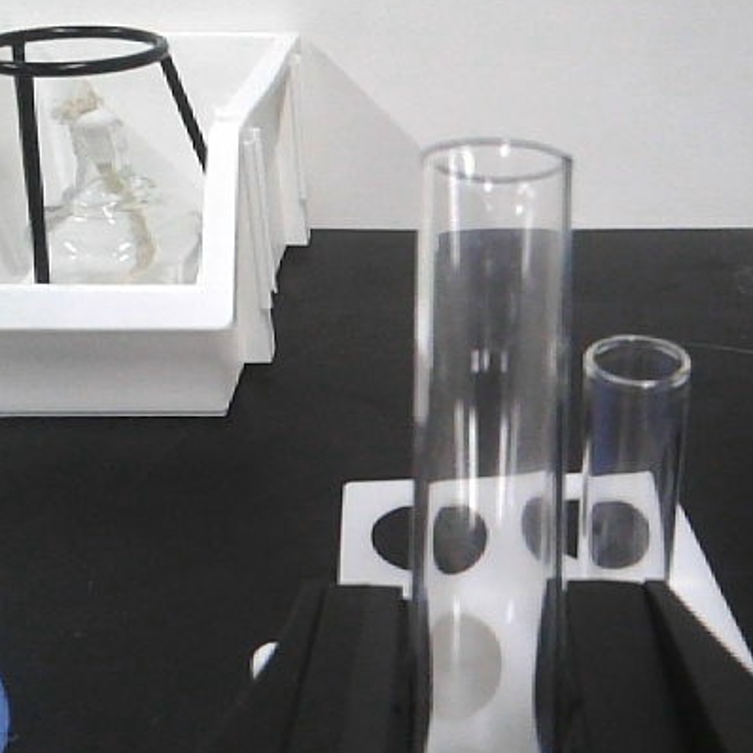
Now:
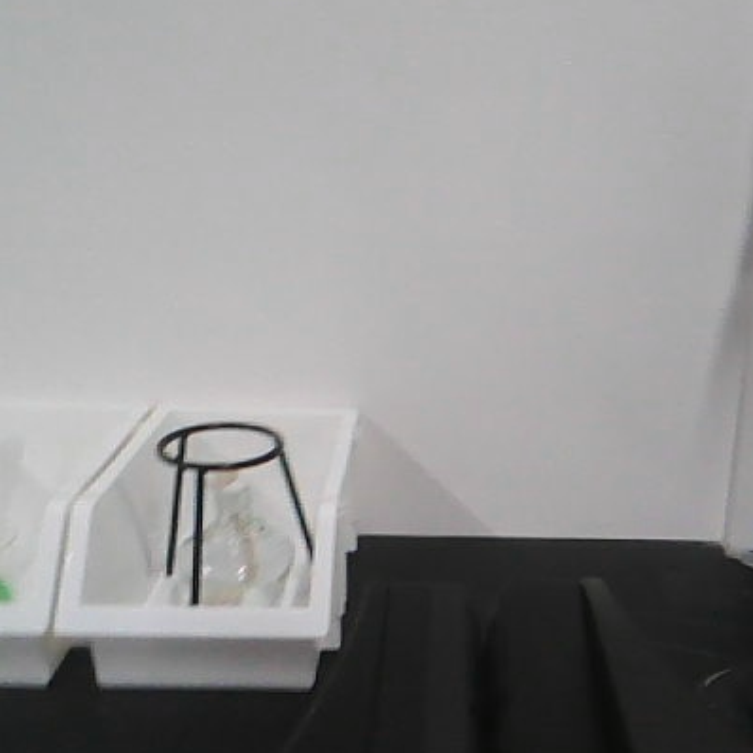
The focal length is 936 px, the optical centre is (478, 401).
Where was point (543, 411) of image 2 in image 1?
[569, 34]
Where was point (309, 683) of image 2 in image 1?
[221, 407]
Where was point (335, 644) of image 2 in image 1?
[265, 357]
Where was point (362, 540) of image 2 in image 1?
[317, 233]
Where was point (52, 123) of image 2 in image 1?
out of view
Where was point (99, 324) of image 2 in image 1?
out of view
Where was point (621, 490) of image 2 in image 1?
[677, 157]
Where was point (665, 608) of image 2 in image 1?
[741, 306]
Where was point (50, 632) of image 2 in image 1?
out of view
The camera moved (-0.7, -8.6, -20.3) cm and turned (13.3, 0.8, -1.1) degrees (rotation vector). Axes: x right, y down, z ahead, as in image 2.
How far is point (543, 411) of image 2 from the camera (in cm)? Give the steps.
Same point in image 1: (569, 34)
Lens distortion: small
With the camera's turn undone = (569, 34) rotated by (-13.3, -0.8, 1.1) degrees = (555, 269)
Disparity in y = 269 - 411 = -142 px
Pixels from centre = 269 - 401 = -132 px
Depth = (focal length · move down - pixels from centre · move ahead) / disparity = (936 · (-8.6) - (-132) · (-20.3)) / (-142) = (-8049.6 - 2679.6) / (-142) = -10729.2 / (-142) = 75.6 cm
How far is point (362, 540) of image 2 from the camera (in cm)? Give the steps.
Same point in image 1: (317, 233)
Lens distortion: small
With the camera's turn undone = (317, 233) rotated by (-13.3, -0.8, 1.1) degrees = (307, 449)
Disparity in y = 449 - 540 = -91 px
Pixels from centre = 449 - 401 = 48 px
Depth = (focal length · move down - pixels from centre · move ahead) / disparity = (936 · (-8.6) - 48 · (-20.3)) / (-91) = (-8049.6 - (-974.4)) / (-91) = -7075.2 / (-91) = 77.7 cm
